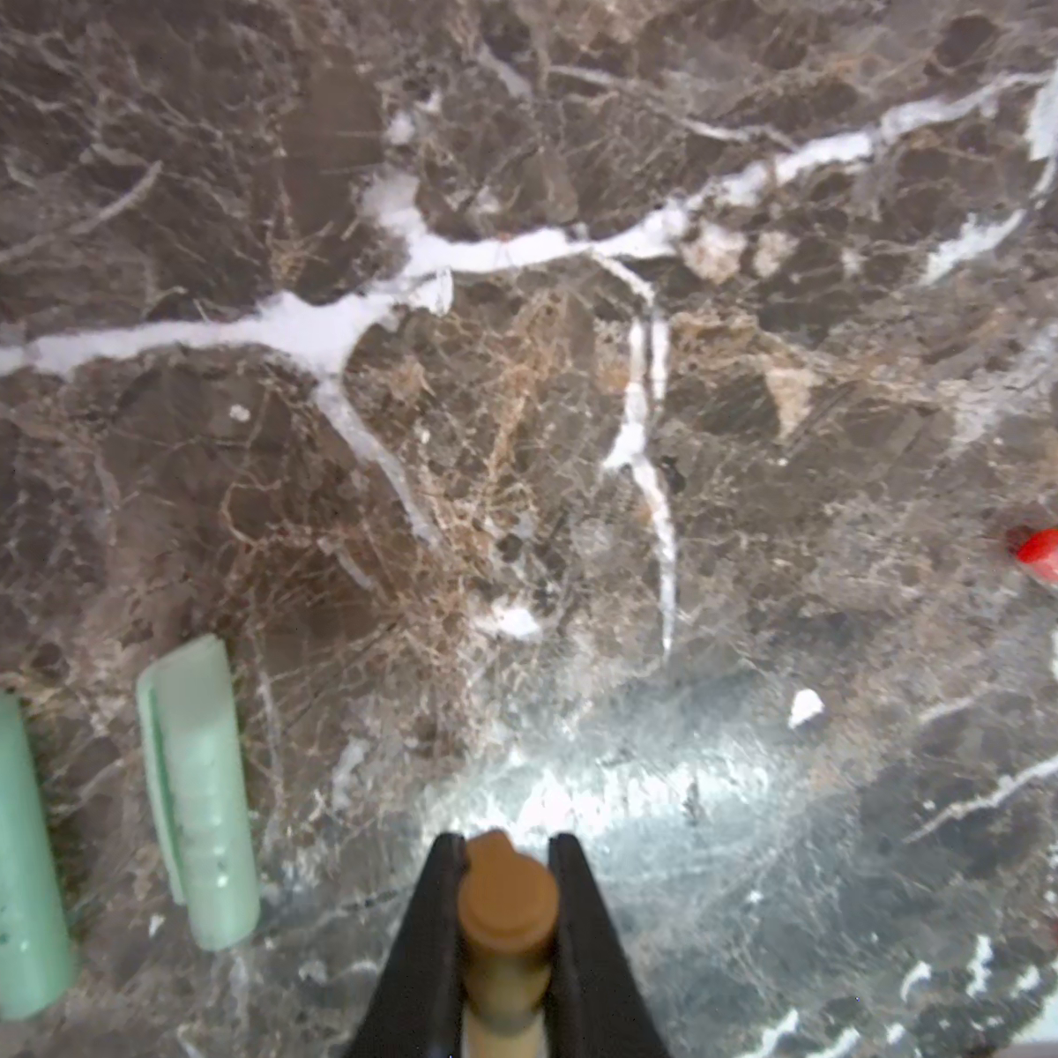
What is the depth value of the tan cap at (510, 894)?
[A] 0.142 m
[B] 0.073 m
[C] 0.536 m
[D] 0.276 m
B
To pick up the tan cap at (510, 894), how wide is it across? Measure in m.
0.012 m.
